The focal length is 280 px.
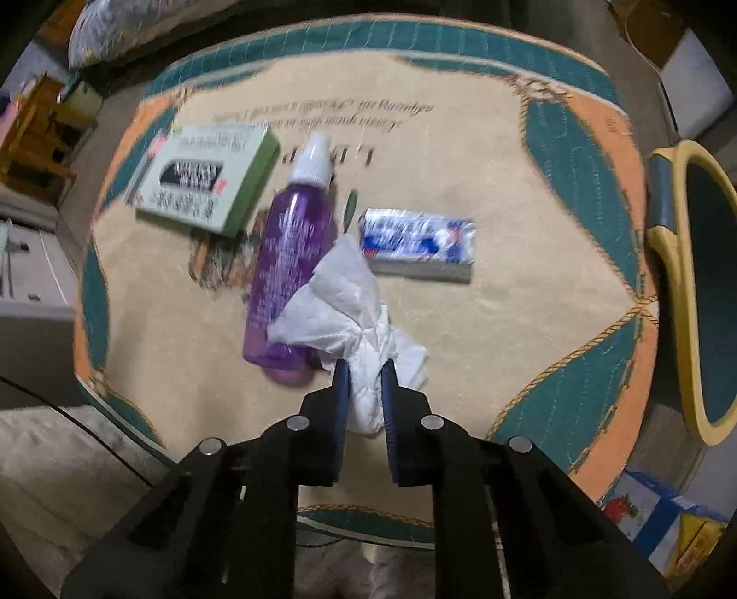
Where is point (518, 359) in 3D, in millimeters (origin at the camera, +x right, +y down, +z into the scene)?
(76, 28, 124)

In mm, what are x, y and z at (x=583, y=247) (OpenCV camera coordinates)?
(122, -31, 121)

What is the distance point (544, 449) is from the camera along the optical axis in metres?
0.115

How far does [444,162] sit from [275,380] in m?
0.151

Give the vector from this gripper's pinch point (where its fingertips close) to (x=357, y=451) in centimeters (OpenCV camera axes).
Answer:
(-0.5, 4.0, 0.2)

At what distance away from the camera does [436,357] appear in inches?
5.18

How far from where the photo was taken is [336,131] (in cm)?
15.1

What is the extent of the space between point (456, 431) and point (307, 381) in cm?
8.7

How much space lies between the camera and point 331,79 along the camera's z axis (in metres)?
0.156

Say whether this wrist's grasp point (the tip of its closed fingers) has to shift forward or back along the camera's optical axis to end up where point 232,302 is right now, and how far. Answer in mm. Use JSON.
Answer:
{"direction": "forward", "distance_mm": 24}

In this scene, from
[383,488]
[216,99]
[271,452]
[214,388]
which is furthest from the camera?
[216,99]

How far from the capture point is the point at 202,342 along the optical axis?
0.501 feet

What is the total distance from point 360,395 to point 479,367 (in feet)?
0.194

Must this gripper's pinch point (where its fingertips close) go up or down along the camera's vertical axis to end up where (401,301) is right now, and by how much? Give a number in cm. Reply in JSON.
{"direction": "up", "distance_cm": 3.7}

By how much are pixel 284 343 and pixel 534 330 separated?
12.0 cm

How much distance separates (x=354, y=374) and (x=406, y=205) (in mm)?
88

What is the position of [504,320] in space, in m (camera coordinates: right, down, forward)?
(0.069, 0.009, 0.128)

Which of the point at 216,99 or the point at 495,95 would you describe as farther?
the point at 216,99

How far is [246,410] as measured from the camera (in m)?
0.143

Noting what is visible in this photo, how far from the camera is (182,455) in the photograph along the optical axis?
0.482ft

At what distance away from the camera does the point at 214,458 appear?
61 millimetres

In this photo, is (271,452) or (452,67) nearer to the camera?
(271,452)

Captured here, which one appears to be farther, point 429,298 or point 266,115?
point 266,115

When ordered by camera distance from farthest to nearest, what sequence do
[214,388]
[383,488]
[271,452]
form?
[214,388] → [383,488] → [271,452]

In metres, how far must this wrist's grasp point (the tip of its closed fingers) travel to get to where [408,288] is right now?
0.048

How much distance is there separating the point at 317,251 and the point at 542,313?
11.6 cm

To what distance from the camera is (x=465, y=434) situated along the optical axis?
0.235 ft
